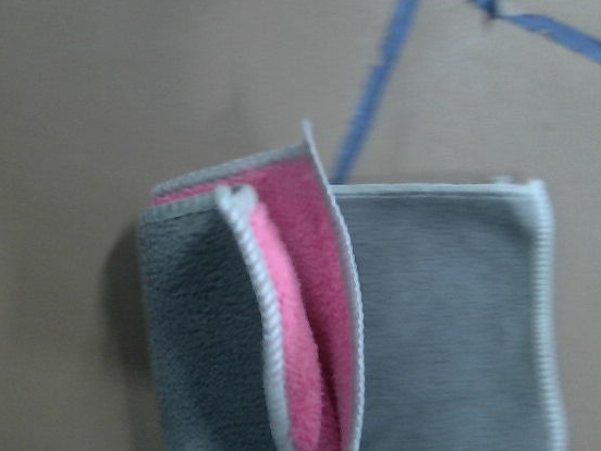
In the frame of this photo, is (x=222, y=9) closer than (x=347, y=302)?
No

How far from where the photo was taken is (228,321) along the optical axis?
18.2cm

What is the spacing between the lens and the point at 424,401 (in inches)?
8.08

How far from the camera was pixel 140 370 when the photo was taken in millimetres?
195

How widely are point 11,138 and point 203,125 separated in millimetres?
74

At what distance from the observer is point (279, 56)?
0.214 m

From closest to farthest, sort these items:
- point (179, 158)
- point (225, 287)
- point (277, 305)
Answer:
1. point (277, 305)
2. point (225, 287)
3. point (179, 158)

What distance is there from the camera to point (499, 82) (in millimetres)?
227

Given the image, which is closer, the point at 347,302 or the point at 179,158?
the point at 347,302

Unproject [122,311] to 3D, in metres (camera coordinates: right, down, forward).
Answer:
(-0.069, 0.033, 0.196)

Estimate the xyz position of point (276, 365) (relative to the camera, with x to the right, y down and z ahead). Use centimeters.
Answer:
(-0.7, 4.2, 15.0)

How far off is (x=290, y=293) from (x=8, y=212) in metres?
0.117

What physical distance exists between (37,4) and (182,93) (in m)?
0.066

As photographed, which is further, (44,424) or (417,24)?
(417,24)

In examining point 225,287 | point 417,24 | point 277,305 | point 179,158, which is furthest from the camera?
point 417,24

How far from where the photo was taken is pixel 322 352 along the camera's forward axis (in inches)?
6.27

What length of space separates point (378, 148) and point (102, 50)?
0.389 feet

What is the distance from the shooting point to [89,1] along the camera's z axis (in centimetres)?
20.4

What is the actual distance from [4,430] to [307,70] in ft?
0.605

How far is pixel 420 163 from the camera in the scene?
0.218 metres

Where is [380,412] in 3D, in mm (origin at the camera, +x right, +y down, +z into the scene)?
(32, 76, 203)

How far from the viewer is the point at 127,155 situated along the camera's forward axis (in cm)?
20.1

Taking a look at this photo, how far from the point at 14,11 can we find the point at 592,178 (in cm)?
25.4
